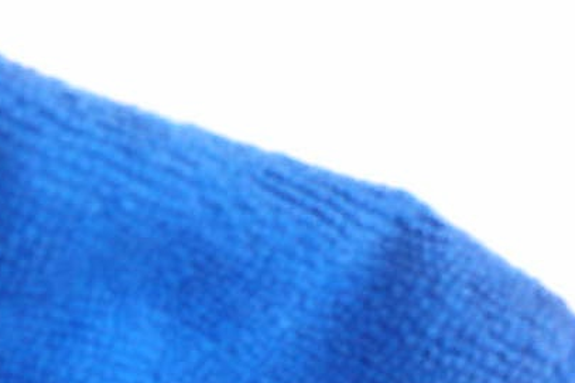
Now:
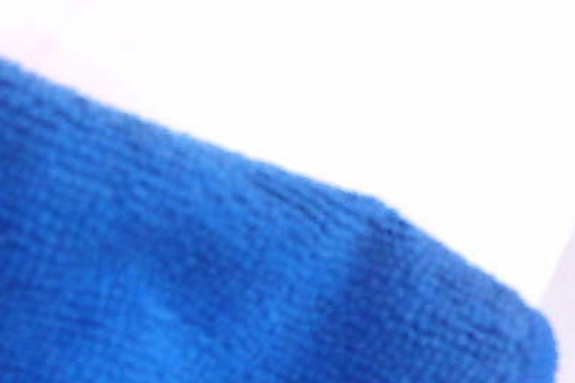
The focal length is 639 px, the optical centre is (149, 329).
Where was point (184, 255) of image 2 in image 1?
moved
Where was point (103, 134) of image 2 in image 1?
moved
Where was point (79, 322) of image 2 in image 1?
moved
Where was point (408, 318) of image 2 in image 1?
moved
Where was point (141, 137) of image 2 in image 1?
moved
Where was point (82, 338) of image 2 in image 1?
moved
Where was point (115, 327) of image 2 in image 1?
moved
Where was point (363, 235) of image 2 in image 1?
moved
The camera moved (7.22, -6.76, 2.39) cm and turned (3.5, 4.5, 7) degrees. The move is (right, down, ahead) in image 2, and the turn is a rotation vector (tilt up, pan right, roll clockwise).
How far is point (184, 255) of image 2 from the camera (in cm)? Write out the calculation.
Same point in image 1: it moved, so can't triangulate
Depth ≈ 8.3 cm
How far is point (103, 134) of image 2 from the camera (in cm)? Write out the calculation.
Same point in image 1: it moved, so can't triangulate
Depth ≈ 7.7 cm
